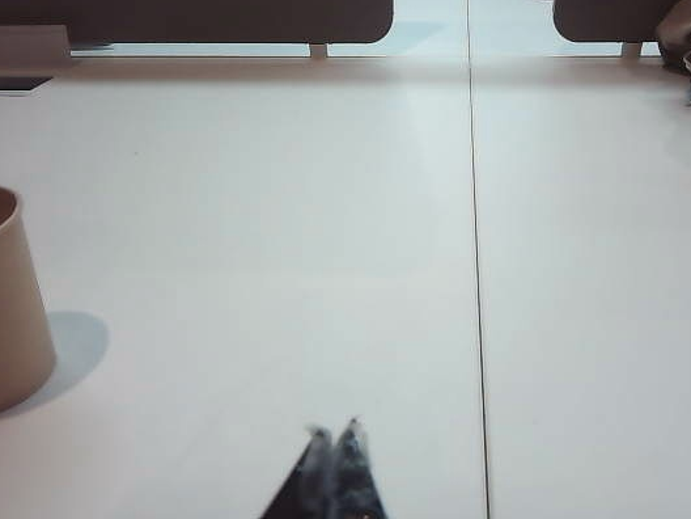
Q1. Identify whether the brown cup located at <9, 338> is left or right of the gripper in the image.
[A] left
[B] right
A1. [A] left

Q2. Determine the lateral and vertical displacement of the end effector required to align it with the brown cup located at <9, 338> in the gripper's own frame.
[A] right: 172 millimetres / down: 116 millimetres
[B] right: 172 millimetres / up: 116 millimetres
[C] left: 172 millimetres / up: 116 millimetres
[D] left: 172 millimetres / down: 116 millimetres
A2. [D] left: 172 millimetres / down: 116 millimetres

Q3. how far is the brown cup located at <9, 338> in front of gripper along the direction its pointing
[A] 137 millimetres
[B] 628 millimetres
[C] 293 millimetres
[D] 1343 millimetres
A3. [A] 137 millimetres

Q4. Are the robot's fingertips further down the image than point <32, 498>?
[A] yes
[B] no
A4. [B] no

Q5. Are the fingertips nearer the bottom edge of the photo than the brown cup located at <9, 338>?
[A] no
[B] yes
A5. [B] yes

